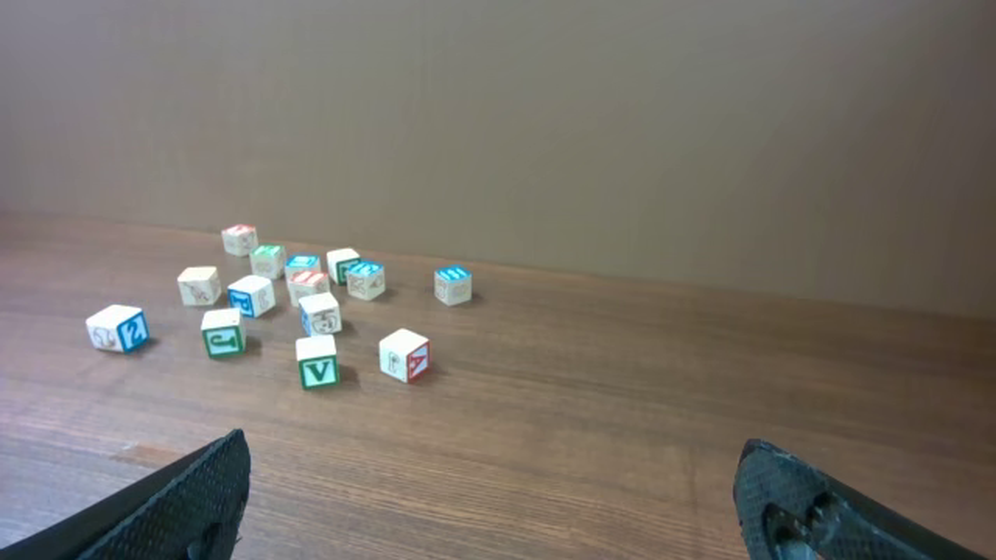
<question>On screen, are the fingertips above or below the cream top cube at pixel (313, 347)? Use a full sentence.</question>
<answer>In the picture, the fingertips are below the cream top cube at pixel (313, 347).</answer>
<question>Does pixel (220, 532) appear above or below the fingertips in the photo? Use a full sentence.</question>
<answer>In the photo, pixel (220, 532) is below the fingertips.</answer>
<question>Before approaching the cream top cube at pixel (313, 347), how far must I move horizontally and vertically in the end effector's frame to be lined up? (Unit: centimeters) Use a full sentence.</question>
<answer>In the tool frame, pointing the fingers straight at the cream top cube at pixel (313, 347) calls for a shift of 14.4 centimeters to the left and 14.4 centimeters down.</answer>
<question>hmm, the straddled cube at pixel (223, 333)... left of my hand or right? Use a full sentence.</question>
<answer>Horizontally, the straddled cube at pixel (223, 333) is offset from the gripper to the left.</answer>
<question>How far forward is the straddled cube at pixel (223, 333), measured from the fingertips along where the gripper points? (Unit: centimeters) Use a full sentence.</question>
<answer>The forward distance from the fingertips along the gripper's pointing direction to the straddled cube at pixel (223, 333) is 29.6 centimeters.</answer>
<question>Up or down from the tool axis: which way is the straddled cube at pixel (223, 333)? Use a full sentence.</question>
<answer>To aim directly at the straddled cube at pixel (223, 333), the end effector must shift, in its own frame, down.</answer>
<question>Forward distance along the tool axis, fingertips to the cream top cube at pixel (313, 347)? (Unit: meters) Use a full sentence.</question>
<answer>Measured along the approach axis, the fingertips are short of the cream top cube at pixel (313, 347) by 0.267 meters.</answer>
